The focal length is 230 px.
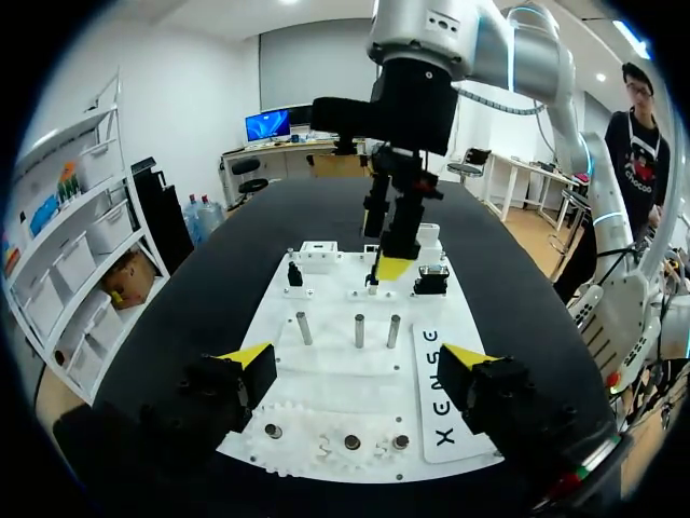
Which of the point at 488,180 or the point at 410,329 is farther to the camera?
the point at 488,180

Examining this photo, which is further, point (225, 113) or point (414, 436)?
point (225, 113)

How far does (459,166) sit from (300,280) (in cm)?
222.6

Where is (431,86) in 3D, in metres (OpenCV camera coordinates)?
(0.058, -0.136, 0.128)

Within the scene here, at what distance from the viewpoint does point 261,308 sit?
0.254 meters

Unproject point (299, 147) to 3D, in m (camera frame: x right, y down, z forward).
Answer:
(-0.597, -1.232, 2.130)

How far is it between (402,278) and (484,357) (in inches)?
8.48

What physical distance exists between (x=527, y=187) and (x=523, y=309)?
3476mm

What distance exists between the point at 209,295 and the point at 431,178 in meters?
0.315

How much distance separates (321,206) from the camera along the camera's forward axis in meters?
0.531

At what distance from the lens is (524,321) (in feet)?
0.734

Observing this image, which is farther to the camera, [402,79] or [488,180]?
[488,180]

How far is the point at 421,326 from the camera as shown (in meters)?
0.228

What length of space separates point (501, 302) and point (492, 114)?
2.593m

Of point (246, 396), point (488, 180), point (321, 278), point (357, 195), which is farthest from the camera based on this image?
point (488, 180)

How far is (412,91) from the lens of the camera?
0.130 metres

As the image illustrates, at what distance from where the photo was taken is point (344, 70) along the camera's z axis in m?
2.218

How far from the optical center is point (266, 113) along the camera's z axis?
7.547 ft

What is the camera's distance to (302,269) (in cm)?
31.8

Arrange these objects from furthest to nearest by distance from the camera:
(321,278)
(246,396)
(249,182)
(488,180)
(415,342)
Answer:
(488,180)
(249,182)
(321,278)
(415,342)
(246,396)

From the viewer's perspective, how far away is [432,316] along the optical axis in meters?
0.238

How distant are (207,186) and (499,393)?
2.719 m

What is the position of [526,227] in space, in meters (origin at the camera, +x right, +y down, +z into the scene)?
(2.148, -0.460, 2.239)
